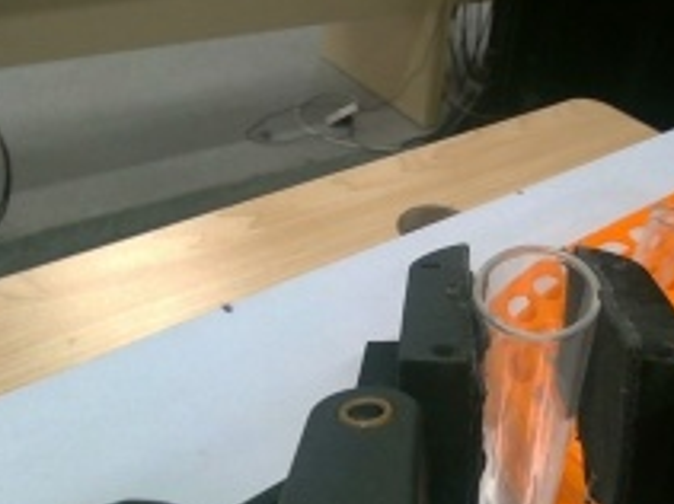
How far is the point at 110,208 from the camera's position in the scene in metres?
1.618

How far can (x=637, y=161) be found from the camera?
46.3 cm

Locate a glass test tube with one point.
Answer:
(525, 406)

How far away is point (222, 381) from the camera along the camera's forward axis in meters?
0.304

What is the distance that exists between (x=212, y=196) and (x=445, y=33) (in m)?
0.711

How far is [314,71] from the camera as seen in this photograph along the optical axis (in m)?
2.238

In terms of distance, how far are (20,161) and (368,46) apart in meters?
0.948

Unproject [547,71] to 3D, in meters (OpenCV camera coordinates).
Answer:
(0.424, -0.363, 1.366)

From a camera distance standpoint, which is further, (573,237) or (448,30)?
(448,30)

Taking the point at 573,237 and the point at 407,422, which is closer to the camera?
the point at 407,422

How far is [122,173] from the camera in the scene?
1731 mm

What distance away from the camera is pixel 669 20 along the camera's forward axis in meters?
1.152

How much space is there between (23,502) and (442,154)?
1.143ft

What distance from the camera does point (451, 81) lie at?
1.850m

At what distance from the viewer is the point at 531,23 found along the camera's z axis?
51.68 inches

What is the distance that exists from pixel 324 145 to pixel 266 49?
0.660 meters

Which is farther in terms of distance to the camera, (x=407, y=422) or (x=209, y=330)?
(x=209, y=330)

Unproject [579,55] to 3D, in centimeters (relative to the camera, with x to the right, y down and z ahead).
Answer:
(48.3, -39.2, 134.5)
